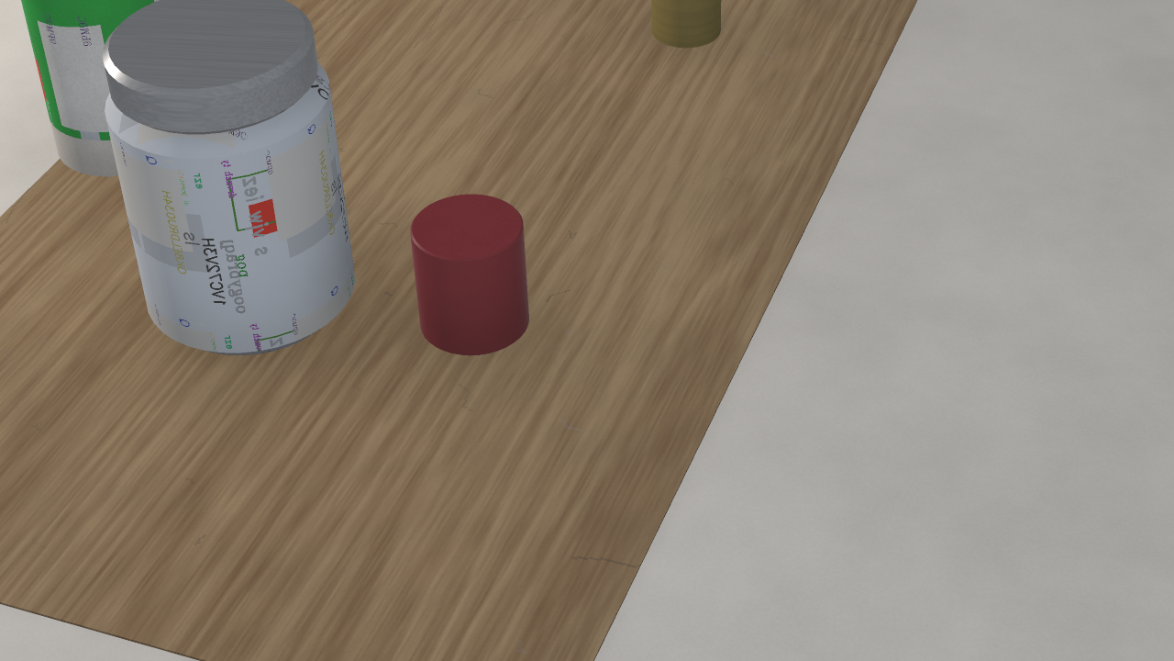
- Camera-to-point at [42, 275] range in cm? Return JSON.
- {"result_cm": 64.1}
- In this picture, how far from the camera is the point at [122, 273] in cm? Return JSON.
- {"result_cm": 64.0}
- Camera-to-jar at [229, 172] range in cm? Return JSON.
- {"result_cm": 55.6}
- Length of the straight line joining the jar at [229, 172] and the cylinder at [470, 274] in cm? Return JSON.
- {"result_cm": 7.7}
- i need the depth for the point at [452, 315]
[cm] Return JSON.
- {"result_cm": 59.2}
